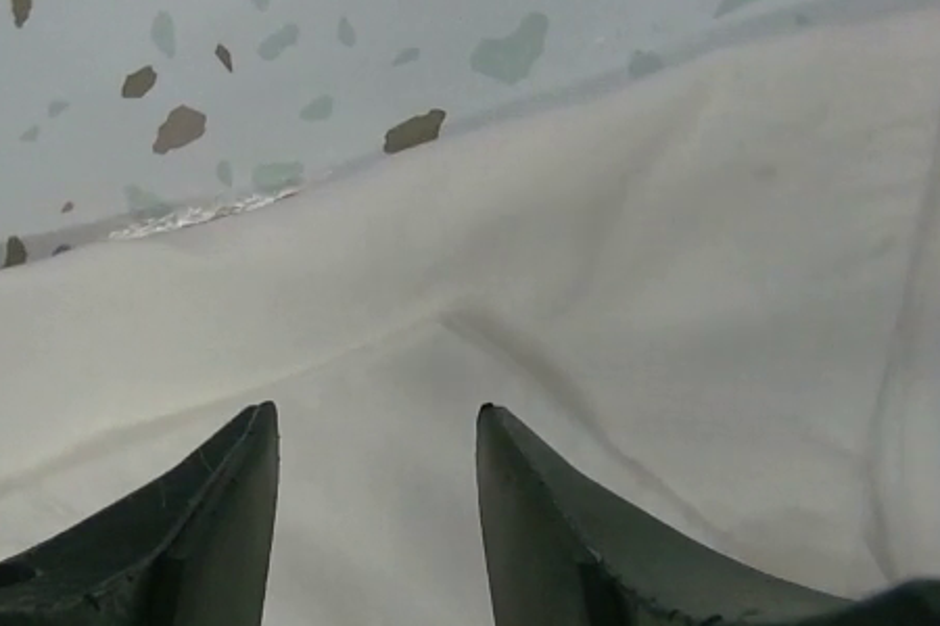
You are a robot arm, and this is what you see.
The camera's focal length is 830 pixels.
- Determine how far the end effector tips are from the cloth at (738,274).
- 0.116 m
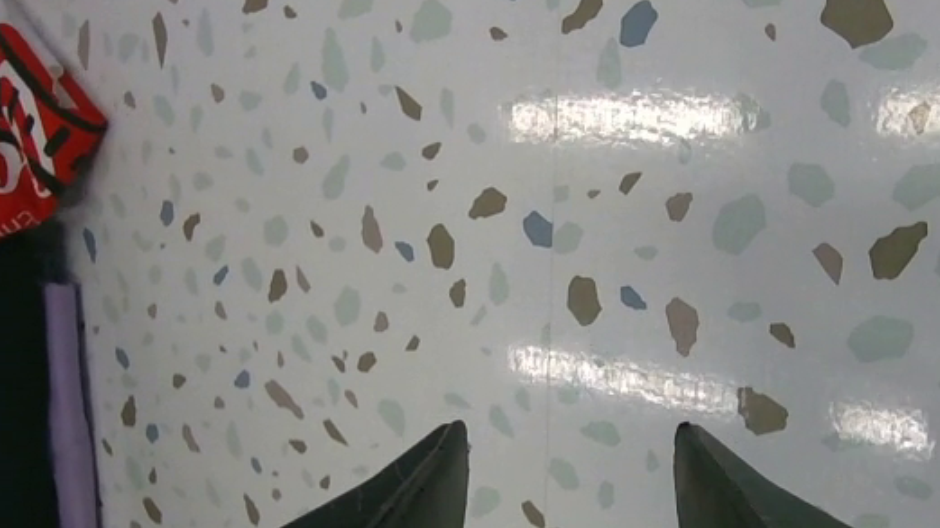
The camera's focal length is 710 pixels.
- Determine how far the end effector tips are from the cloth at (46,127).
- 0.402 m
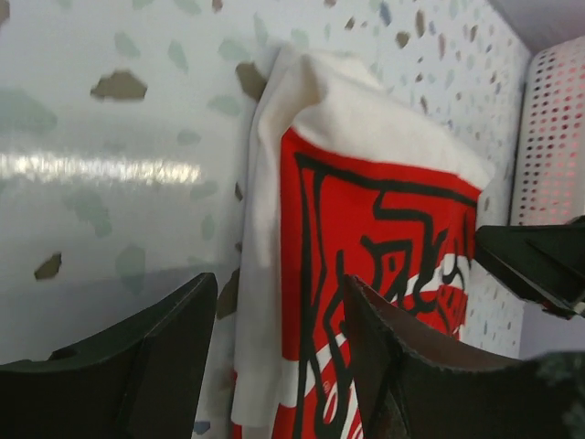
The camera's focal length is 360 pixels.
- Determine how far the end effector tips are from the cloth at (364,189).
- 0.076 m
